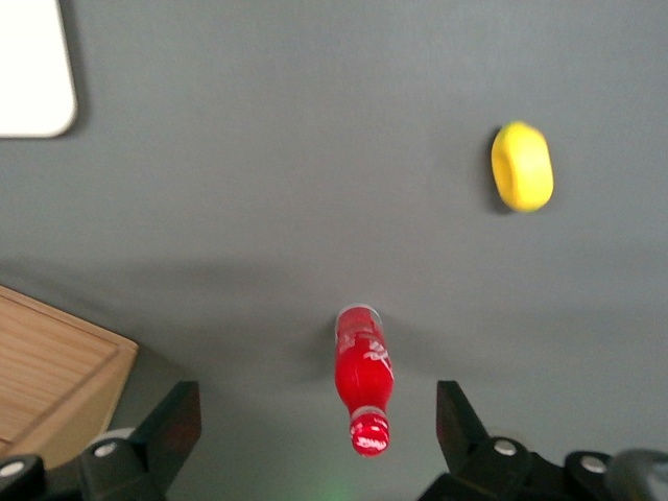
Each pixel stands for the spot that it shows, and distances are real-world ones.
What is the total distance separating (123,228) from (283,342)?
0.693ft

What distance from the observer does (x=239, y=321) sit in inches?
17.77

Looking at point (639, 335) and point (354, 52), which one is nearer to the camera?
point (354, 52)

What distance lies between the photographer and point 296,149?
40.4 centimetres

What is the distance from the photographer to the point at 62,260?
427 mm

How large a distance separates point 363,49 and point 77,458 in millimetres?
385

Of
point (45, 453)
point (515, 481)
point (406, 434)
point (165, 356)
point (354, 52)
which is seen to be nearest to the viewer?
point (515, 481)

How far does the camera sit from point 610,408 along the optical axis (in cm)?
49.8

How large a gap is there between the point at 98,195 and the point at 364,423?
0.34m

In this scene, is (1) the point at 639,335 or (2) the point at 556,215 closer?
(2) the point at 556,215

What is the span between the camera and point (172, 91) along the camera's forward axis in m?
0.39

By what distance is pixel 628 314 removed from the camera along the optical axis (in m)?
0.46

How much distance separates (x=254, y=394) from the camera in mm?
476

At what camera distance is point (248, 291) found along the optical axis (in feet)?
1.45

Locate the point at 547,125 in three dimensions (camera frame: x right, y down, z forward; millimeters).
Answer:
(212, -128, 406)

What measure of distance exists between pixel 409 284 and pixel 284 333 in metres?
0.15

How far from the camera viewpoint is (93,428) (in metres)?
0.40

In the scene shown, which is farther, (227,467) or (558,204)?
(227,467)

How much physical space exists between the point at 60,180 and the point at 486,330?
487 millimetres

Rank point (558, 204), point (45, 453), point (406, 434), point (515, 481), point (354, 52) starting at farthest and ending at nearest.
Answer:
point (406, 434), point (558, 204), point (354, 52), point (45, 453), point (515, 481)

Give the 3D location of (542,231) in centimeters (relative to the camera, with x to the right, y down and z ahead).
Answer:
(22.1, -2.2, 43.5)

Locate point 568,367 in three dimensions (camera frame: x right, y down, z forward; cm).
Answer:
(27.7, 14.1, 48.0)

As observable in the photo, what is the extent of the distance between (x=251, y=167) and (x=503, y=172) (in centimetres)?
25.1
